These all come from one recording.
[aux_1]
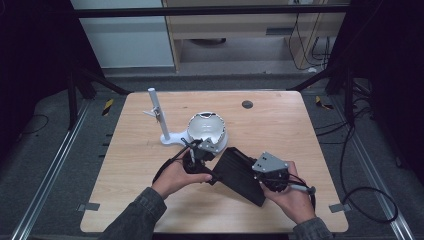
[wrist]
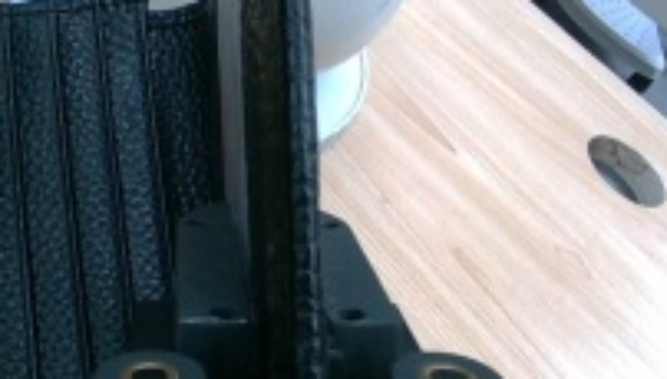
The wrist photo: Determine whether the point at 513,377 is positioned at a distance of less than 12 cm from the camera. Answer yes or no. no
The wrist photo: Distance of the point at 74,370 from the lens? Looks like 13 cm.
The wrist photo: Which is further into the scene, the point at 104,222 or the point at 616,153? My answer is the point at 616,153.
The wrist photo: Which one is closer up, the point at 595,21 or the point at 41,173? The point at 41,173 is nearer.
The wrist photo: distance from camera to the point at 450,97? The point at 450,97 sits about 39 cm away.
